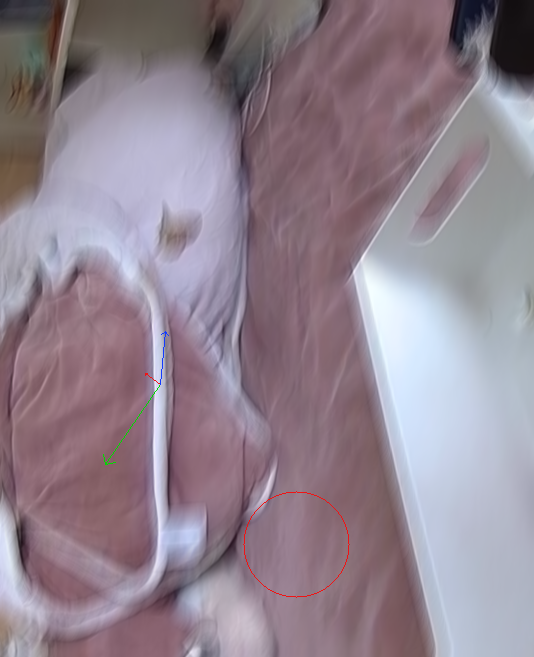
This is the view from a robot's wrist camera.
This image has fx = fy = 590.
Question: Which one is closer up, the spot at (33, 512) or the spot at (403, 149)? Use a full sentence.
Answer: Comparing how far the spot at (33, 512) and the spot at (403, 149) are from the camera, the nearer is the spot at (403, 149).

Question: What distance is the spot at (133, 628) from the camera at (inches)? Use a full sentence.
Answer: The distance from the camera to the spot at (133, 628) is 26.4 inches.

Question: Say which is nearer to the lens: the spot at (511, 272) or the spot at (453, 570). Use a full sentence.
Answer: In the depth comparison of the spot at (511, 272) and the spot at (453, 570), the closer one is the spot at (453, 570).

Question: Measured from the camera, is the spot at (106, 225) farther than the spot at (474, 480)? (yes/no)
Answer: yes

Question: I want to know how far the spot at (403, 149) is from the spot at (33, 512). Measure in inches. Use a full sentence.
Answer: Taking depth into account, the spot at (403, 149) and the spot at (33, 512) are 23.9 inches apart.

